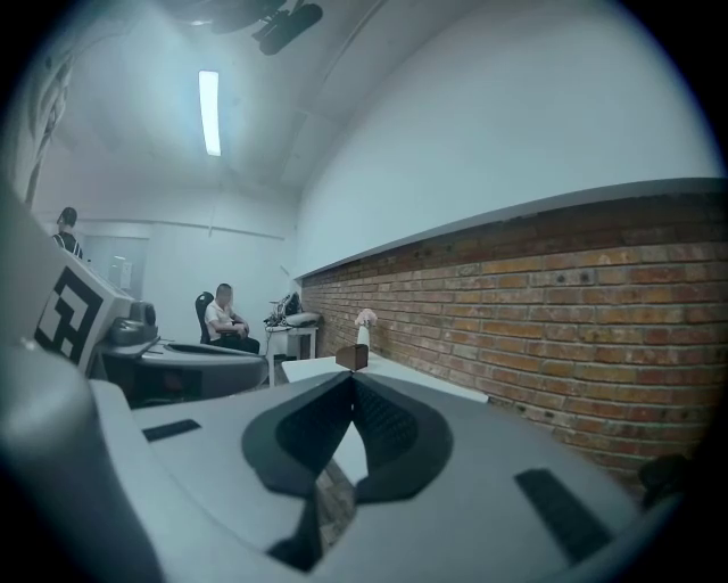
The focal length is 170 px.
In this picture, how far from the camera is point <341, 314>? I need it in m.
The depth is 1.546 m.
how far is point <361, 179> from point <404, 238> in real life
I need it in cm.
That's roughly 69.6 cm.
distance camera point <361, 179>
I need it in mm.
About 1156 mm from the camera.
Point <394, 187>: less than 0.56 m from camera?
Nope
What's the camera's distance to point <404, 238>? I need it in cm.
That's 81.5 cm.
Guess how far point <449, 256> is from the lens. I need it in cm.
Roughly 74.1 cm.
